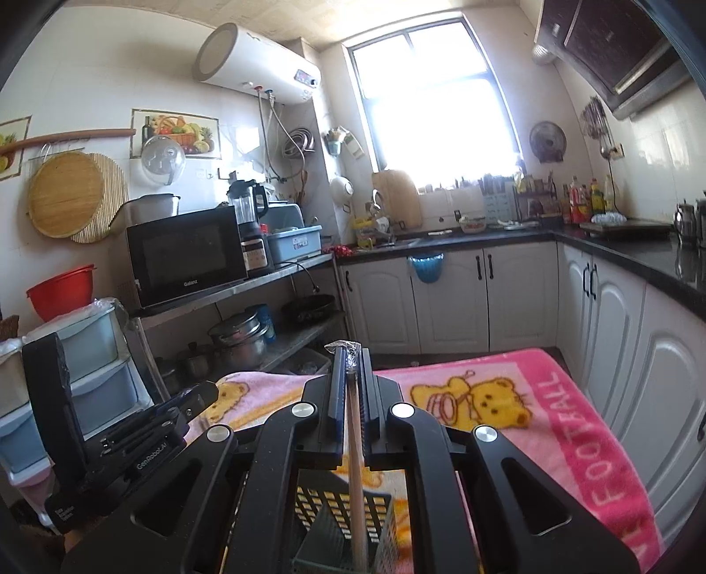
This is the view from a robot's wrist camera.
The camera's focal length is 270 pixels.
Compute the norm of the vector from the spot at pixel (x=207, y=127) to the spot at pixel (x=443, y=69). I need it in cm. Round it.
181 cm
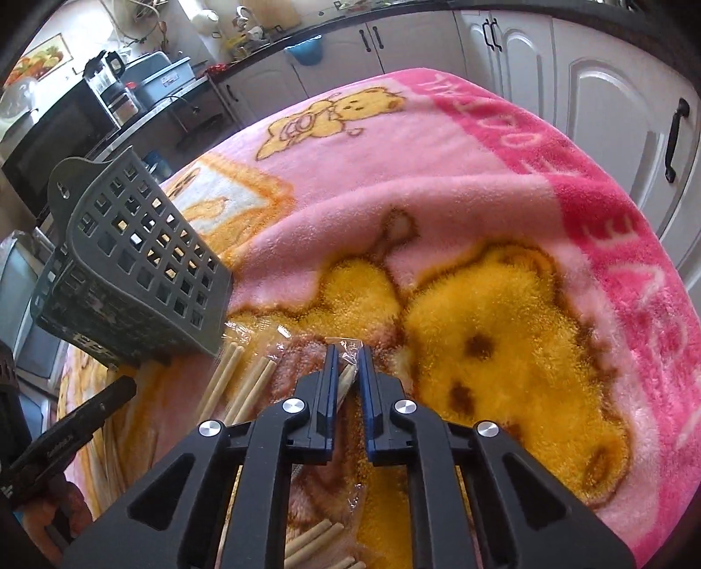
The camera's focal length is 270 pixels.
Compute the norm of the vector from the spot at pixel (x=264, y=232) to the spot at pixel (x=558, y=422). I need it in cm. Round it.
21 cm
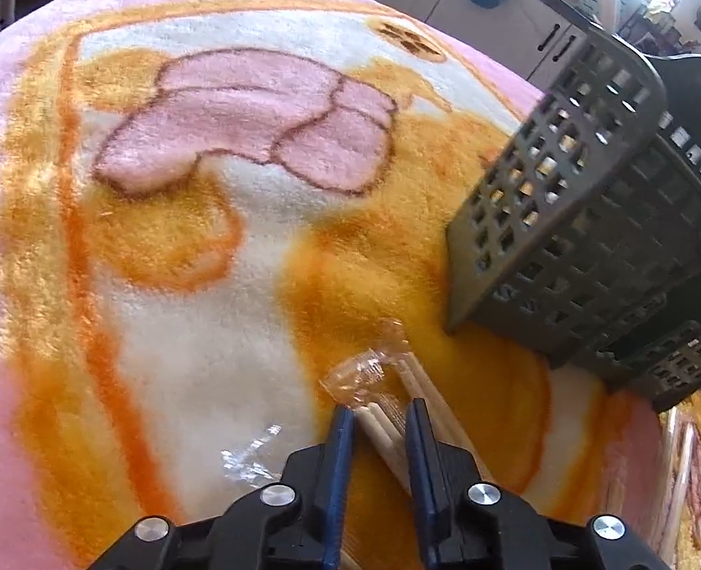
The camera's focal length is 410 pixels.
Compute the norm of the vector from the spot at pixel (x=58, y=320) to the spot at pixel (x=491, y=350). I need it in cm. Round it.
16 cm
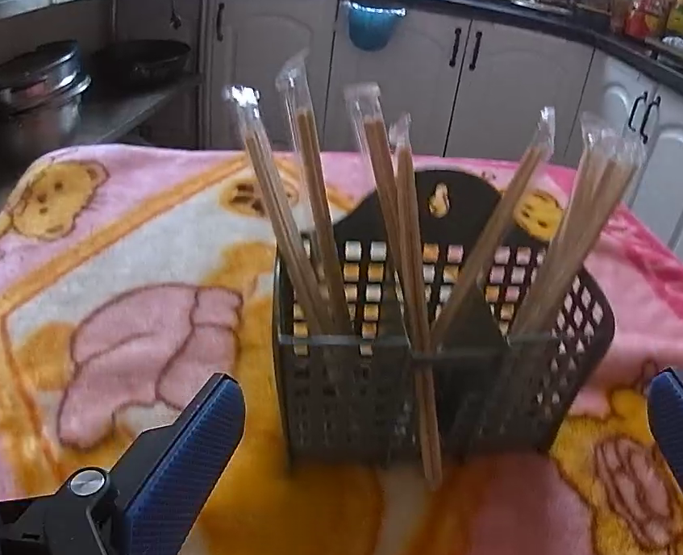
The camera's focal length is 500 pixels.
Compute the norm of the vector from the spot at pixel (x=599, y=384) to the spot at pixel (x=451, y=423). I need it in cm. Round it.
15 cm
